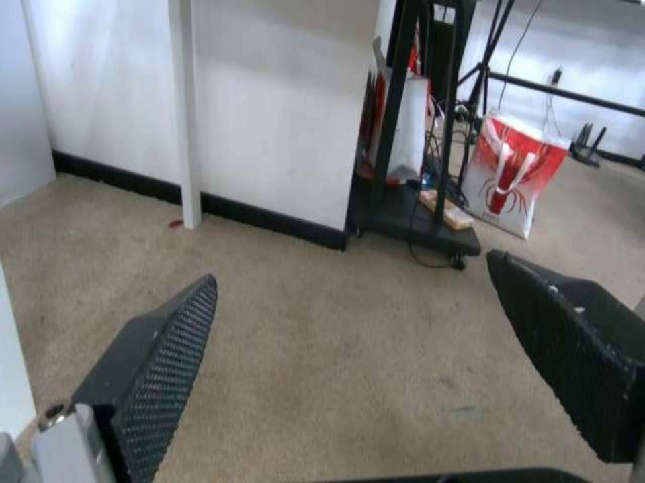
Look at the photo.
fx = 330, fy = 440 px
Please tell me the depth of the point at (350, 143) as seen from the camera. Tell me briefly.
About 0.832 m.
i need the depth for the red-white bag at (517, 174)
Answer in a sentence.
It's about 1.162 m away.
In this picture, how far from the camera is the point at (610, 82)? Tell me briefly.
Roughly 2.410 m from the viewpoint.
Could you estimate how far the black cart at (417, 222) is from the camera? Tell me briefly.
Roughly 0.997 m from the viewpoint.
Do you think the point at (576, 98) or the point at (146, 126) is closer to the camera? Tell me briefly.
Going with the point at (146, 126).
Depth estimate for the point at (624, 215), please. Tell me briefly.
1.691 m.
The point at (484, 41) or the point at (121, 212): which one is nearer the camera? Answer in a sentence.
That's the point at (121, 212).
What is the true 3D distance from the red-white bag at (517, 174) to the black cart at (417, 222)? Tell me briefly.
0.462 m or so.
